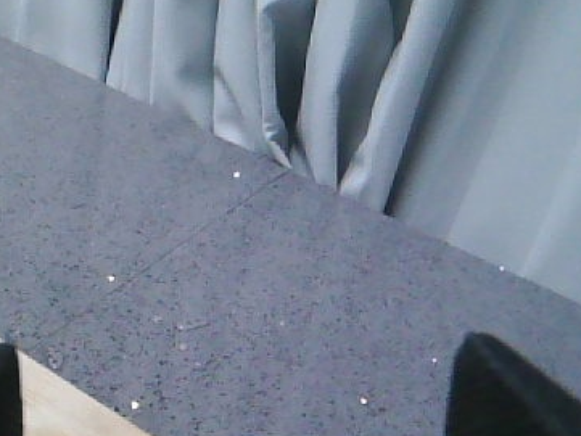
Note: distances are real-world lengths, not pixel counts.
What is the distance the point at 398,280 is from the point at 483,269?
81 millimetres

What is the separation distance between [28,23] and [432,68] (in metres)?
0.394

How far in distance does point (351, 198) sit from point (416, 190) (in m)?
0.053

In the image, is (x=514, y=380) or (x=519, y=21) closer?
(x=514, y=380)

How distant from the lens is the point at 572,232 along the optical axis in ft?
1.893

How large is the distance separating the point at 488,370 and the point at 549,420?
0.015 m

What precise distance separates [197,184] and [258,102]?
0.093m

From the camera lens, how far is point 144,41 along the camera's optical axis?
681 millimetres

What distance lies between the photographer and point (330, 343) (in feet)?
1.562

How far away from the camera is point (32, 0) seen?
0.722 meters

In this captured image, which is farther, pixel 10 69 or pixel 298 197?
pixel 10 69

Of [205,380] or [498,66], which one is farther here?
[498,66]

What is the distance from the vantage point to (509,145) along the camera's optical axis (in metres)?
0.604

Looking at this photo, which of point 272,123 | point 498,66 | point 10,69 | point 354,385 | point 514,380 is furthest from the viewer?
point 10,69

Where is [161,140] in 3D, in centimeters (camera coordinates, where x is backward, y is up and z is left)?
(-64.9, 6.4, 10.7)

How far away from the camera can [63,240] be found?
49.5 centimetres

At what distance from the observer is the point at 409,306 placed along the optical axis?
0.531 m

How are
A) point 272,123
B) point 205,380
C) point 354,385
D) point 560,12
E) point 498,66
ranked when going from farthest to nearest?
point 272,123 → point 498,66 → point 560,12 → point 354,385 → point 205,380

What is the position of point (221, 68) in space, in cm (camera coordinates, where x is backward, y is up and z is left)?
(-66.2, 12.7, 5.9)

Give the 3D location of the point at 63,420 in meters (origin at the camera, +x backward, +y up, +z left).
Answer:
(-0.349, -0.089, 0.100)

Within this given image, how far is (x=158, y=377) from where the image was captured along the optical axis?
16.29 inches

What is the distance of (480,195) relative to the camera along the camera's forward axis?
62.8 centimetres

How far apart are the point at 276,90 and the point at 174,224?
15.5 cm
